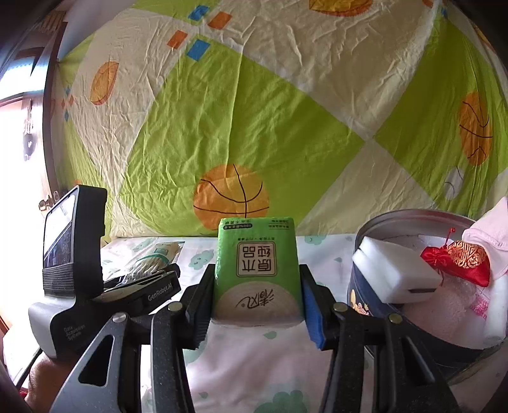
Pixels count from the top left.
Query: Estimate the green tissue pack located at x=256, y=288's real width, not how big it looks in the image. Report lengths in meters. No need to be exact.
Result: Approx. 0.05 m
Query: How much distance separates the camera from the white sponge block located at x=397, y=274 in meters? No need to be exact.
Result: Approx. 0.11 m
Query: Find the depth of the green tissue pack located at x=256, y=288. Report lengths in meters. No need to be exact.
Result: Approx. 0.10 m
